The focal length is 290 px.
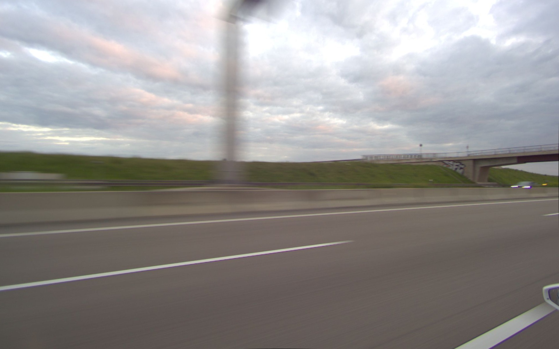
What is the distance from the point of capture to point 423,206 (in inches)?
553

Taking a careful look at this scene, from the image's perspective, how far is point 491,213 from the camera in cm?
1224

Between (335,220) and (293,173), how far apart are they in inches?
1189

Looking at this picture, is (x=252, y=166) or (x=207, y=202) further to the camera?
(x=252, y=166)

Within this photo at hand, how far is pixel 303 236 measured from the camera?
685cm

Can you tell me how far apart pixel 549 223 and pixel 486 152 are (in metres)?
61.4

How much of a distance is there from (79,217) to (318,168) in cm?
3751

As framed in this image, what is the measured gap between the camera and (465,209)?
43.3 ft

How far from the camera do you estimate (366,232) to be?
7555mm

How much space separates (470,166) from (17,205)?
2909 inches

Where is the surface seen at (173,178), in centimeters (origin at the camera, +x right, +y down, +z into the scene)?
(-1148, 20, 3042)

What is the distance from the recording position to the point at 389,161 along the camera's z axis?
5645 centimetres

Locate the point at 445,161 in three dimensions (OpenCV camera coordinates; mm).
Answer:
(37759, -3294, 66060)

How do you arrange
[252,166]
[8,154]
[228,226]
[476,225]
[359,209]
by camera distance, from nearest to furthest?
[228,226], [476,225], [359,209], [8,154], [252,166]

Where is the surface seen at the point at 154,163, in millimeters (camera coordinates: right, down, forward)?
(-14113, -1458, 31788)

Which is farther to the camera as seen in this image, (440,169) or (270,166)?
(440,169)

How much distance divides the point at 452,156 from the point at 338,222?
68065mm

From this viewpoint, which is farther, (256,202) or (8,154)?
(8,154)

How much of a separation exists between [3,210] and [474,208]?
17765 mm

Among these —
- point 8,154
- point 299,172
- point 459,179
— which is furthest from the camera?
point 459,179

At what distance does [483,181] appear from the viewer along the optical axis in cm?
6431

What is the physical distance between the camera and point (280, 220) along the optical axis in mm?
9239

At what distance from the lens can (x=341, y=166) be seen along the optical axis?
47074mm
